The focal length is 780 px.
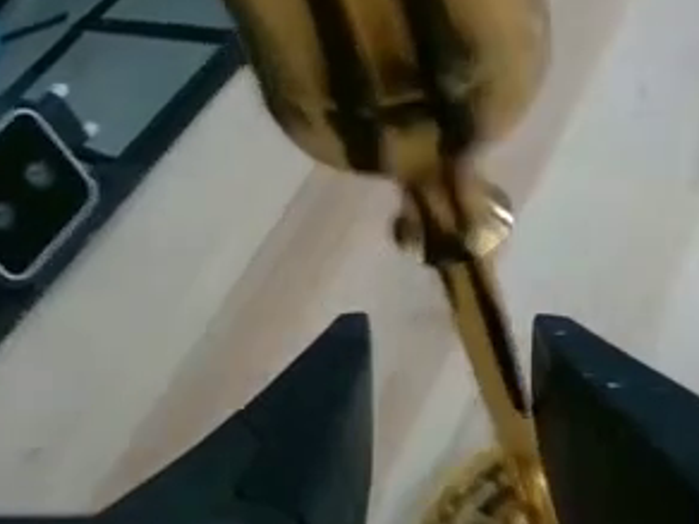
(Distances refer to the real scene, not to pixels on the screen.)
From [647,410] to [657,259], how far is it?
0.14 meters

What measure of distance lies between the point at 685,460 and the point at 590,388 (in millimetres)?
18

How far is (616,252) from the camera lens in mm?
209

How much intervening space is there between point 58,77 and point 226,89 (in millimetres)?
1934

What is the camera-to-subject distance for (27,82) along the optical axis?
2.13 m

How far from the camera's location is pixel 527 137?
0.25 m

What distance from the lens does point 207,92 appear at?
1.031 feet

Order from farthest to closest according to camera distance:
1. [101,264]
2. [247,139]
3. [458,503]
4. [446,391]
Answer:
[247,139] → [101,264] → [446,391] → [458,503]

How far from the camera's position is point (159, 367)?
0.757 ft

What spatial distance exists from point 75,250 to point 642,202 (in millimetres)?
184

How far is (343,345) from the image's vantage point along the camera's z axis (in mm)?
95

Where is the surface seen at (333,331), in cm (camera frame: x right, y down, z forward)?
(-0.2, 0.9, 10.1)

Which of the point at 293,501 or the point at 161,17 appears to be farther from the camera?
the point at 161,17

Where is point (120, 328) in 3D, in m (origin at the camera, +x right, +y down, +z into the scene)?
(-0.070, 0.020, 0.244)

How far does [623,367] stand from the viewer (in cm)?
8.7

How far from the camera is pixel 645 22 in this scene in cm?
26.7

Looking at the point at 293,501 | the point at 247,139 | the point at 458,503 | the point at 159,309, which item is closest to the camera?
the point at 293,501

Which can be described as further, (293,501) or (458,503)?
(458,503)

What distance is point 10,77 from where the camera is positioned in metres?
2.19

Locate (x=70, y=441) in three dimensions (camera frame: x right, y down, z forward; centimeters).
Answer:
(-7.7, 4.9, 22.2)

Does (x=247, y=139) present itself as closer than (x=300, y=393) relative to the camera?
No

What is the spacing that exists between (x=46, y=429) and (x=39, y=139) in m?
0.09
